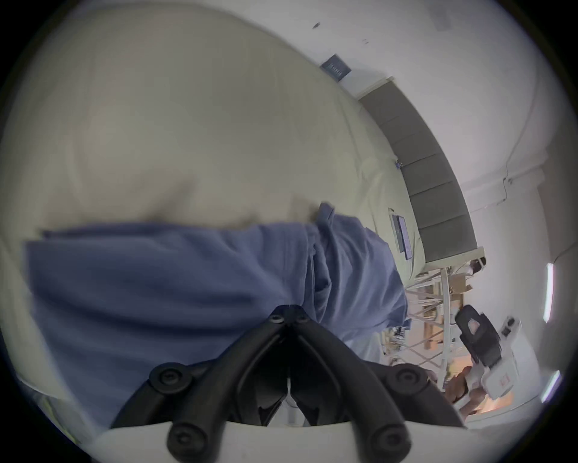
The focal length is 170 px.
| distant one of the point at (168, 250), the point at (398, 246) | The point at (398, 246) |
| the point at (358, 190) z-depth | 349 mm |
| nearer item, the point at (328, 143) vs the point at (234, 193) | The point at (234, 193) |
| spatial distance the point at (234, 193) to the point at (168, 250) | 82 mm |
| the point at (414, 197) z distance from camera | 674 mm |
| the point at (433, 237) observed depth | 607 mm |
